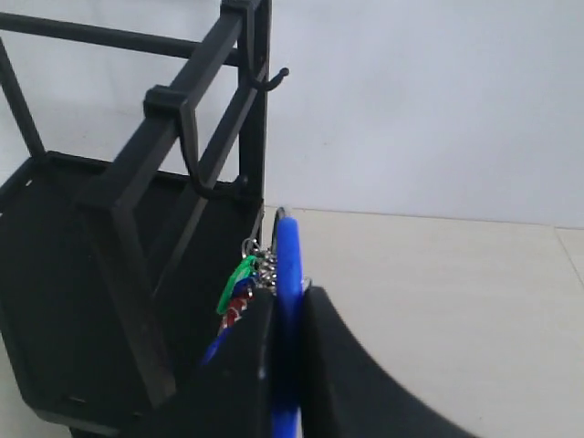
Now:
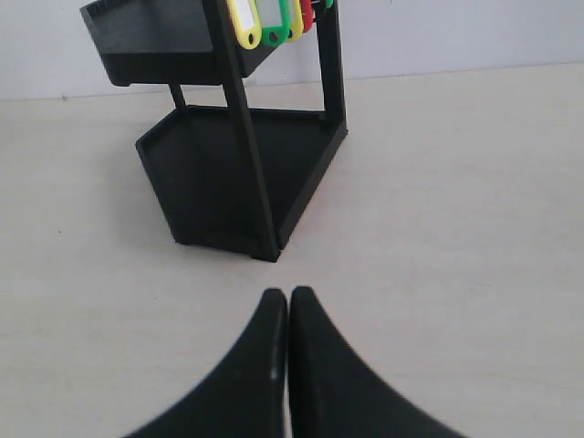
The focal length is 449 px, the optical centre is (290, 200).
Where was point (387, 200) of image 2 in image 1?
hidden
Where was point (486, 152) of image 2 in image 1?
[381, 347]
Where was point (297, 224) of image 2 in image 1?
out of view
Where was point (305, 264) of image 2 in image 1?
out of view
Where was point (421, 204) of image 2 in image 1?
hidden
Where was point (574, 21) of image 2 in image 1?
[458, 193]
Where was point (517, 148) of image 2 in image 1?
[406, 343]
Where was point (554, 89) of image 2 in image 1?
[436, 257]
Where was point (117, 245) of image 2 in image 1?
out of view
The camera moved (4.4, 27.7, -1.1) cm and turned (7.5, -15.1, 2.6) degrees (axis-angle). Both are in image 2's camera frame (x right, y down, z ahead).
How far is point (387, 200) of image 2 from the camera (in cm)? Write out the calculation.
Same point in image 1: hidden, so can't triangulate
Estimated depth ~ 42.7 cm
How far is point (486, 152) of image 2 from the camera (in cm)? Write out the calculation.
Same point in image 1: (381, 347)
Lens distortion: small
Without the rotation = (381, 347) rotated by (-7.5, 15.1, -2.6) degrees = (534, 427)
Disparity in y = 427 - 152 = 275 px
Pixels from centre = 427 - 200 = 227 px
Depth = (focal length * move down - pixels from centre * move ahead) / disparity = (449 * 27.7 - 227 * (-1.1)) / 275 = (12437.3 - (-249.7)) / 275 = 12687 / 275 = 46.1 cm
